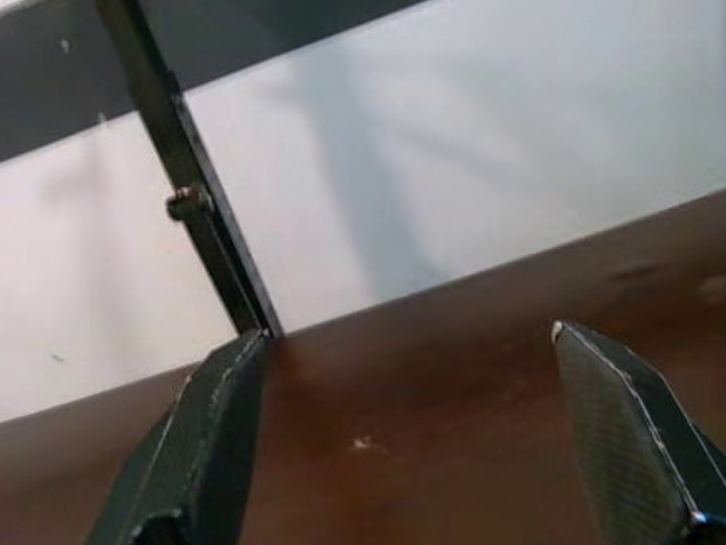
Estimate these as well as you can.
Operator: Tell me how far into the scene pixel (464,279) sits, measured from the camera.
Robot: 636 millimeters
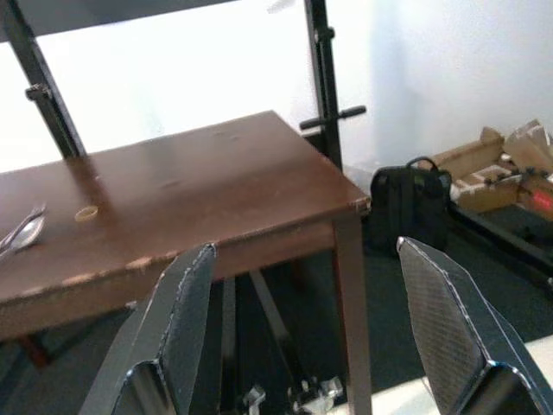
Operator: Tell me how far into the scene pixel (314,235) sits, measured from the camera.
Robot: 488 millimeters
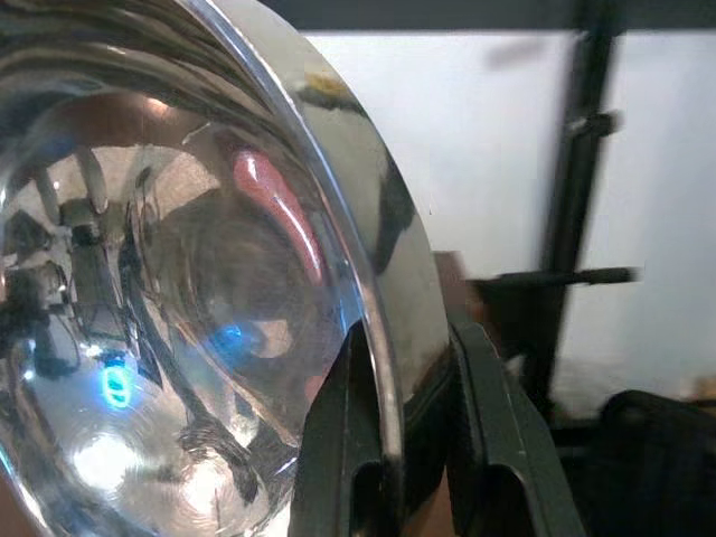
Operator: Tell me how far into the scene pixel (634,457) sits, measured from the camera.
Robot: 818 millimeters
